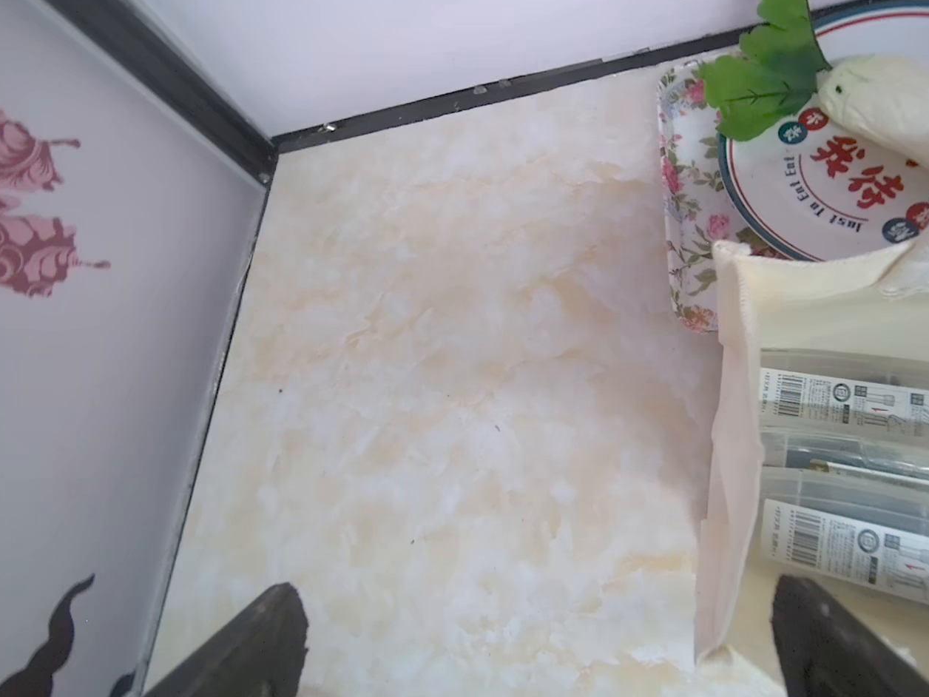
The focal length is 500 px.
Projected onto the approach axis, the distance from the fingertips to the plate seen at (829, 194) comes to 26 cm.
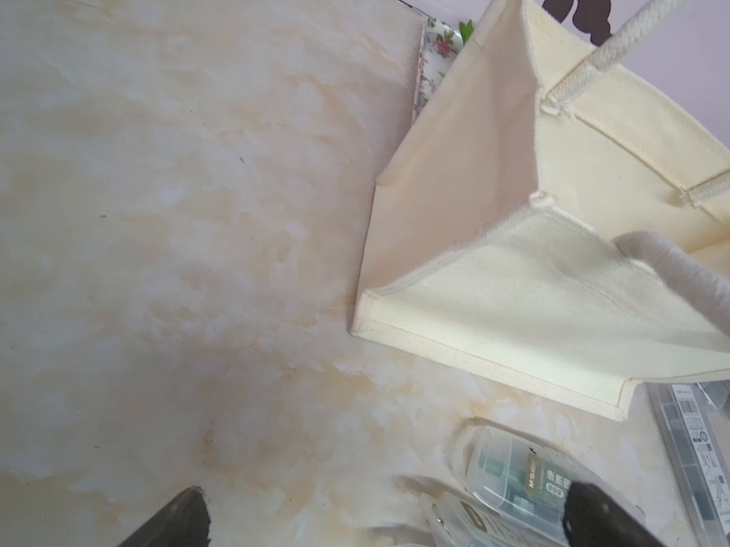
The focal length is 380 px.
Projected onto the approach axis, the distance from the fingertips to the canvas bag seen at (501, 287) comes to 11 cm.
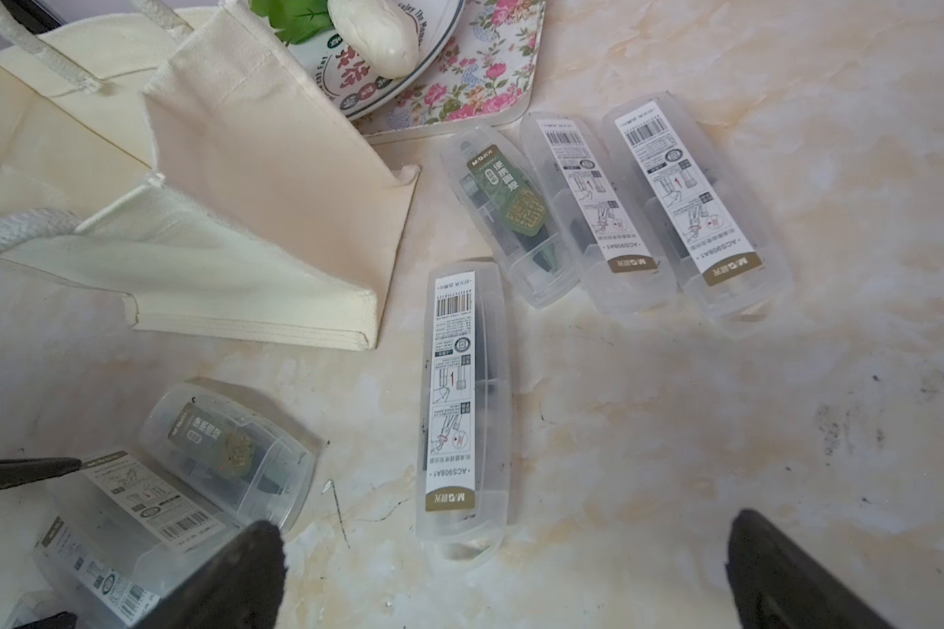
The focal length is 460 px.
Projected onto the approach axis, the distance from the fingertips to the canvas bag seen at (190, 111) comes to 15 cm.
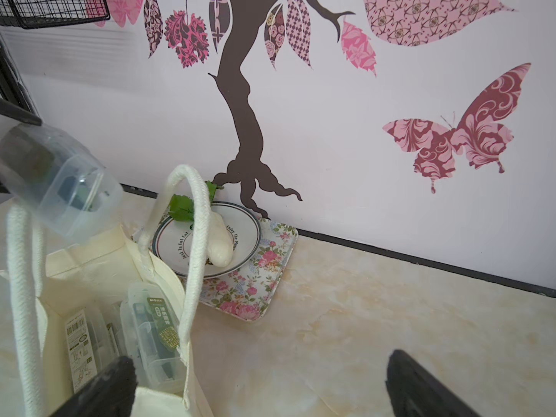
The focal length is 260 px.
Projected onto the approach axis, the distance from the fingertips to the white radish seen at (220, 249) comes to 31 cm.
